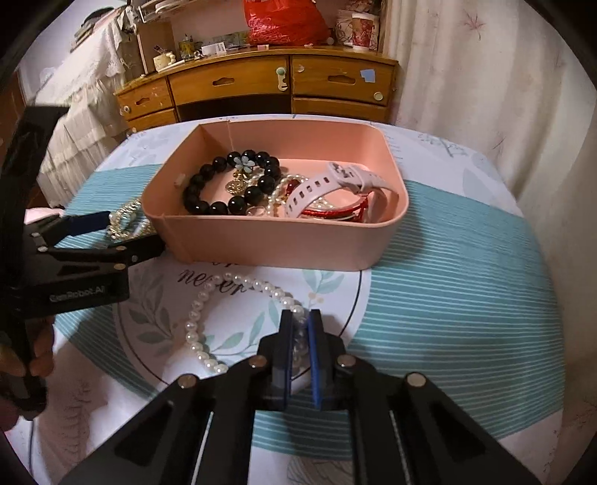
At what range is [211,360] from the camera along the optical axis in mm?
115

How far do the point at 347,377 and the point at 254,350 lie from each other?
0.07 m

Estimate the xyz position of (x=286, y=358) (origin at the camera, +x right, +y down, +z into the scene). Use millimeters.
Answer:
(-5, 37, 76)

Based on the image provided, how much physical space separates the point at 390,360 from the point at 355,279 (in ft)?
0.19

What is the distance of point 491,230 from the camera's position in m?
0.17

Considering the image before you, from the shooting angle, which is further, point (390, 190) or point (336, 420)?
point (390, 190)

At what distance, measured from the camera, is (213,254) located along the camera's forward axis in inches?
5.65

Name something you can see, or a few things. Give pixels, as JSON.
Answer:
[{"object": "red plastic bag", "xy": [285, 20]}]

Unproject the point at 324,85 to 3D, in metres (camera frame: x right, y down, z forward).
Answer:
(0.084, -0.568, 0.600)

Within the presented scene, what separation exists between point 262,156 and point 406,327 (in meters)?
0.19

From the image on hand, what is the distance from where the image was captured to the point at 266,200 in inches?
6.93

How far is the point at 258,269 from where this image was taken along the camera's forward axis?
0.492 ft

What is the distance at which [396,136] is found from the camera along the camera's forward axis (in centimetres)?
25.5

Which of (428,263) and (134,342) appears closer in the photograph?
(134,342)

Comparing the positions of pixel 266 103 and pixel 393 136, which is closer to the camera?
pixel 393 136

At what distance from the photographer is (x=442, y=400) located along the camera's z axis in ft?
0.16

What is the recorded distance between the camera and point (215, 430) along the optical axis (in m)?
0.04

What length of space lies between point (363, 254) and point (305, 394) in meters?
0.09
